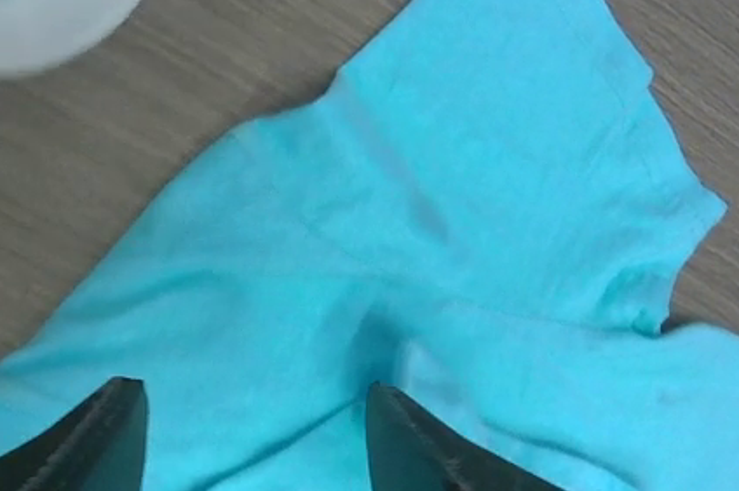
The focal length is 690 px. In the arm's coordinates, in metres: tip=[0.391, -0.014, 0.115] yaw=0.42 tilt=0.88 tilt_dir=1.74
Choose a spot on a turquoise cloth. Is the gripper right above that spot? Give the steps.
Turquoise cloth: at (467, 230)
Going straight down, the gripper lands at: (179, 356)
Offset right in the picture ≈ 0.116 m
Offset up in the picture ≈ 0.047 m
Picture right, in the arm's axes = (cos(yaw), sin(yaw)) = (cos(0.42), sin(0.42)) = (0.913, 0.408)
Picture up, in the arm's axes = (-sin(yaw), cos(yaw)) = (-0.408, 0.913)
Move = offset right × picture right + offset up × picture up = 0.116 × (0.913, 0.408) + 0.047 × (-0.408, 0.913) = (0.087, 0.090) m
Goal = tip + move = (0.391, -0.014) + (0.087, 0.090) = (0.478, 0.076) m
Length of the move = √(0.087² + 0.090²) = 0.125 m
Lined up (within 0.02 m)? 0.125 ≥ 0.02, so no
